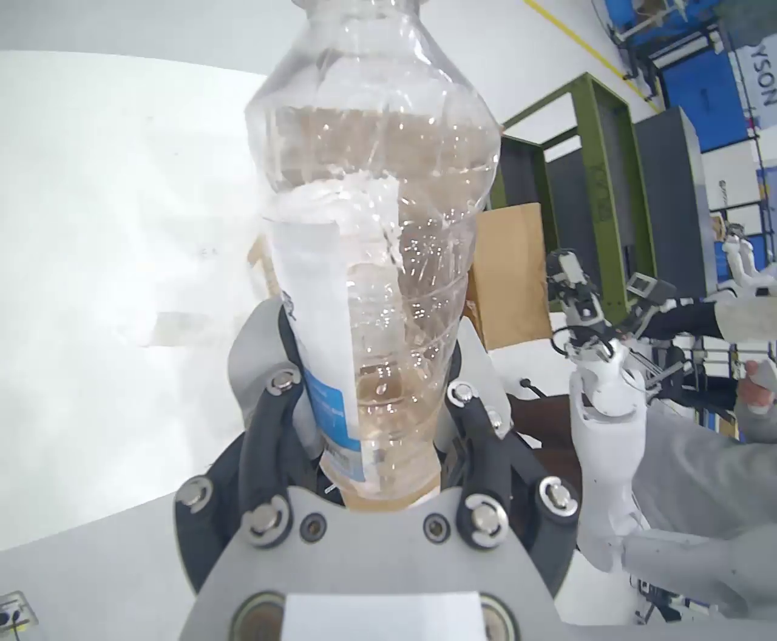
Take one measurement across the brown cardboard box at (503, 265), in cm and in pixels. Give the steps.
True size ≈ 22.6 cm
Edges: (499, 209), (509, 344)
Apparent size = √((509 - 499)² + (344 - 209)²) = 135 px
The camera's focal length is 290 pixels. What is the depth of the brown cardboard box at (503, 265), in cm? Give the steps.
Distance = focal length × true size / apparent size = 290 × 22.6 / 135 = 48.5 cm
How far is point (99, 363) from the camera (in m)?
0.34
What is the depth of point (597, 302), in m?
0.44
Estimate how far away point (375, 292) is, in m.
0.07
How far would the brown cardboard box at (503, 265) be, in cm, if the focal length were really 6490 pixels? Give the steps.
Distance = focal length × true size / apparent size = 6490 × 22.6 / 135 = 1086.5 cm
